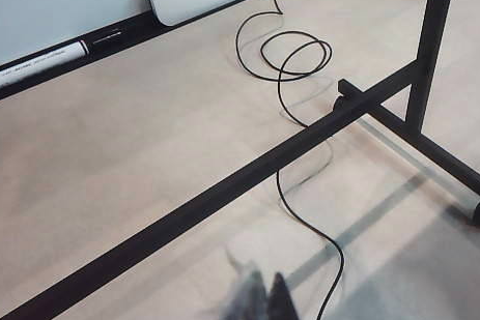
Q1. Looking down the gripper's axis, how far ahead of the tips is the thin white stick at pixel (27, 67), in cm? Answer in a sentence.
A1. Along the tool axis, the thin white stick at pixel (27, 67) sits beyond the tool tip by 34.2 cm.

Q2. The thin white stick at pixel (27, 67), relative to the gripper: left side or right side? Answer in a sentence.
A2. With respect to the fingers, the thin white stick at pixel (27, 67) is located on the left.

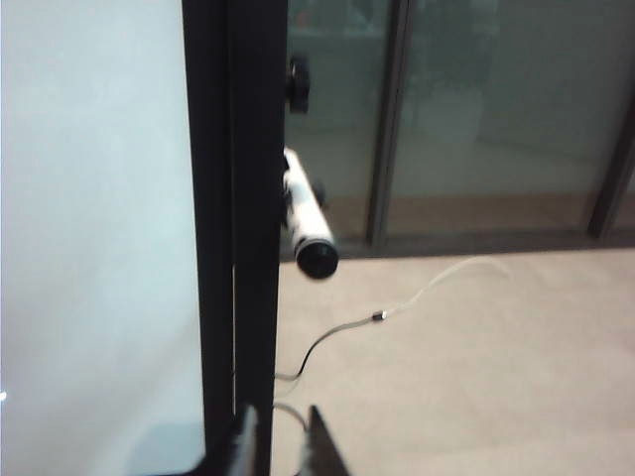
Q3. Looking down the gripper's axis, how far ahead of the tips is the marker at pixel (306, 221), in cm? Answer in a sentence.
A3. Along the tool axis, the marker at pixel (306, 221) sits beyond the tool tip by 8.6 cm.

